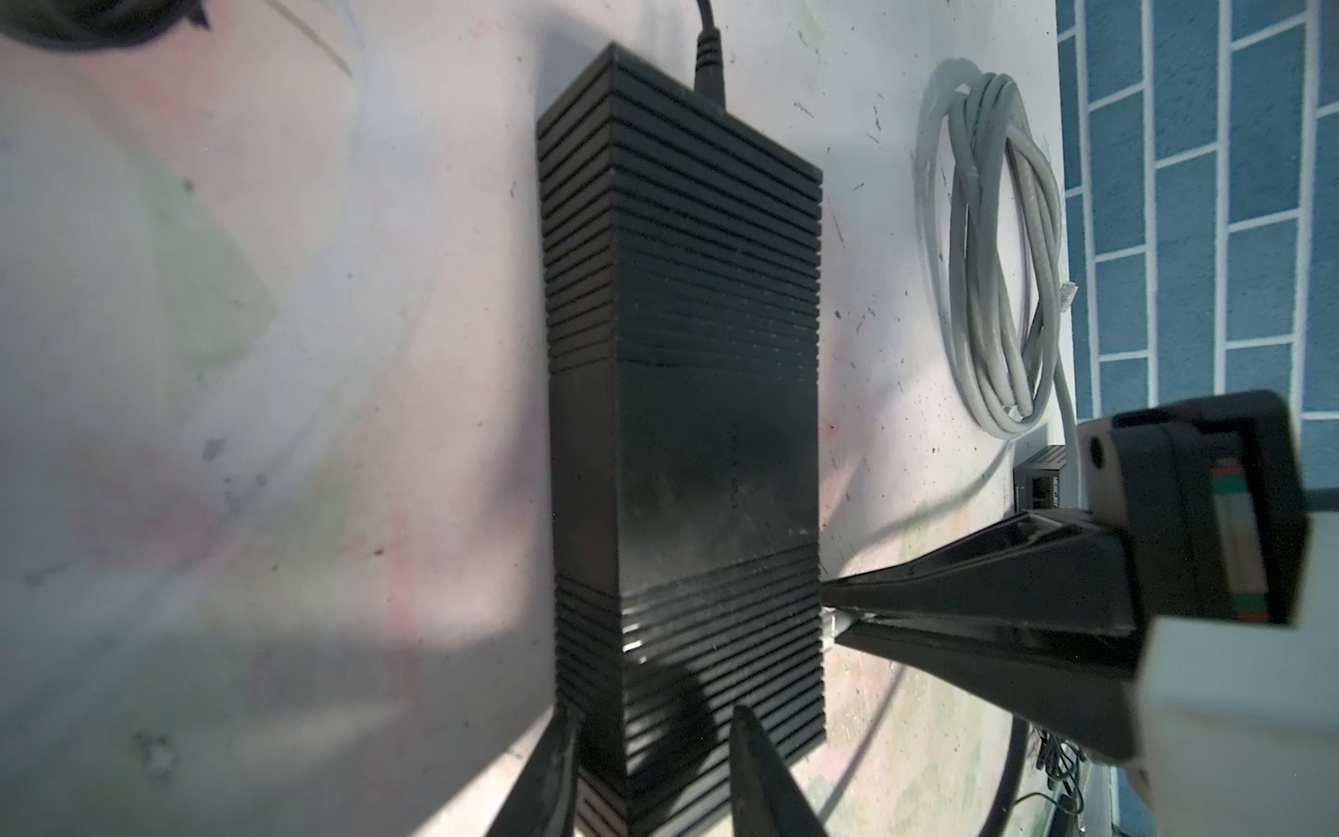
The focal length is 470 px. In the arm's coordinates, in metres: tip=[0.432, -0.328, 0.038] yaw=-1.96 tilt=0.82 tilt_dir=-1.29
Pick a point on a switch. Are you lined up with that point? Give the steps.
Switch: pixel (681, 434)
Where the gripper would land if it went straight down: (647, 727)
Offset right in the image ≈ 0.006 m
Offset up in the image ≈ 0.054 m
Image right, in the arm's axes = (cos(yaw), sin(yaw)) = (cos(-1.96), sin(-1.96)) = (-0.379, -0.925)
Image up, in the arm's axes = (-sin(yaw), cos(yaw)) = (0.925, -0.379)
Move = offset right * image right + offset up * image up = 0.006 * (-0.379, -0.925) + 0.054 * (0.925, -0.379) = (0.048, -0.026) m
Goal = tip + move = (0.432, -0.328) + (0.048, -0.026) = (0.480, -0.354) m
Length of the move = sqrt(0.048^2 + (-0.026)^2) = 0.055 m
Lined up (within 0.02 m)? 0.055 >= 0.02, so no
